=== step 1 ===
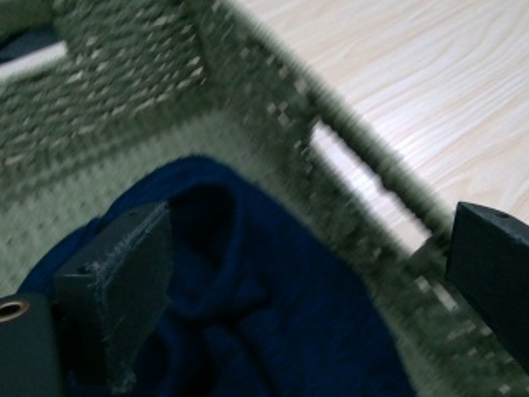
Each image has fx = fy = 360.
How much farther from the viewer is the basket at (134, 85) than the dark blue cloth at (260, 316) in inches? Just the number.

4.3

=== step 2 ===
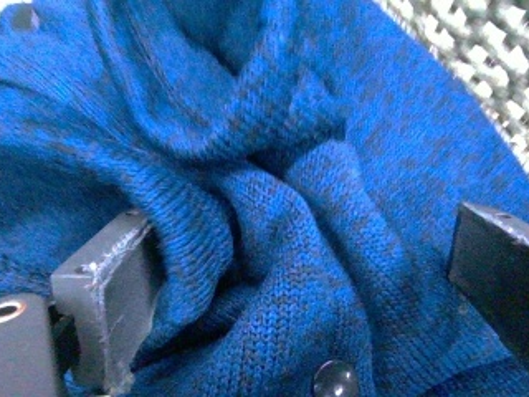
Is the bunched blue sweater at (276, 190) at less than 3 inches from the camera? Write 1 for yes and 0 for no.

0

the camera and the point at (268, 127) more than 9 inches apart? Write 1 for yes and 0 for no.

0

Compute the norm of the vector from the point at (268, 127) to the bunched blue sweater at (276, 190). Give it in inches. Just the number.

0.7

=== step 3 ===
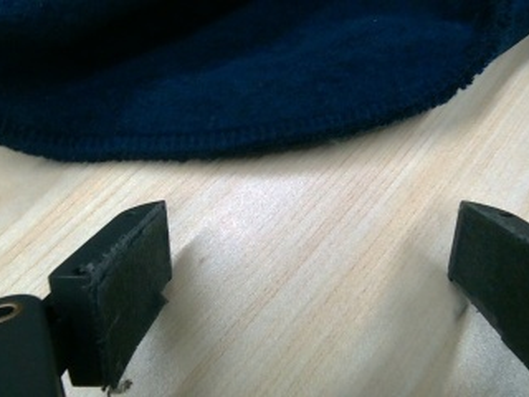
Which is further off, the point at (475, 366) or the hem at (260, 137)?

hem at (260, 137)

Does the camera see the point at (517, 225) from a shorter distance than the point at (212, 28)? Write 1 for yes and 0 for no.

1

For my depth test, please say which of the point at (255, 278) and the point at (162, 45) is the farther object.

point at (162, 45)

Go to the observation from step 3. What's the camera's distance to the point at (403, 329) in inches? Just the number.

3.8

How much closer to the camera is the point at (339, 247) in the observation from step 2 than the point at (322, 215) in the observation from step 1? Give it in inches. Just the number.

5.6

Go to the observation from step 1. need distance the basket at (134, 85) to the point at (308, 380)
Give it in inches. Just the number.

10.1

